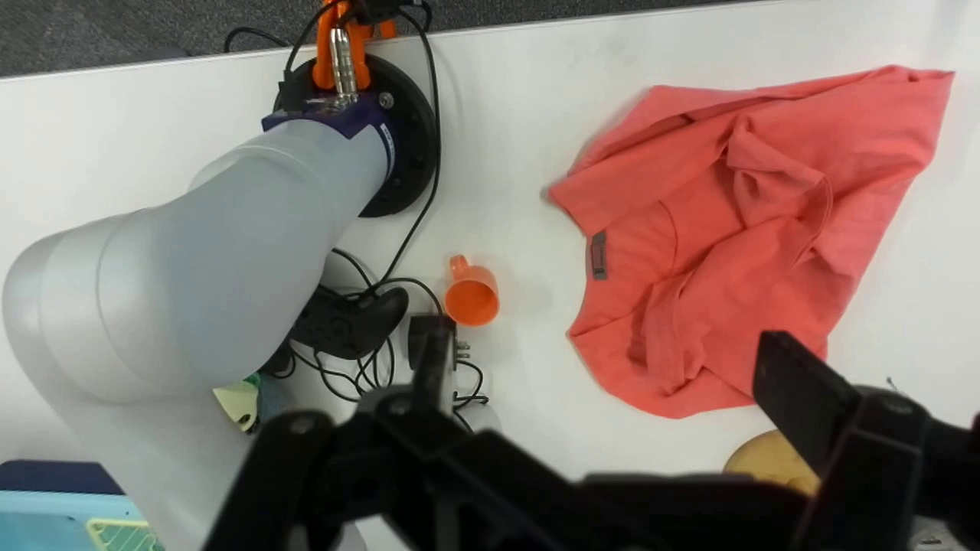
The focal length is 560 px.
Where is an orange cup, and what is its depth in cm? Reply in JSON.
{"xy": [471, 295], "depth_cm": 60.2}
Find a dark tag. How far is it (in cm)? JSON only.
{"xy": [597, 251], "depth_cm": 57.8}
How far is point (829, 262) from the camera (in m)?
0.512
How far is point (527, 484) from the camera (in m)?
0.086
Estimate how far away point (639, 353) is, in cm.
63.2
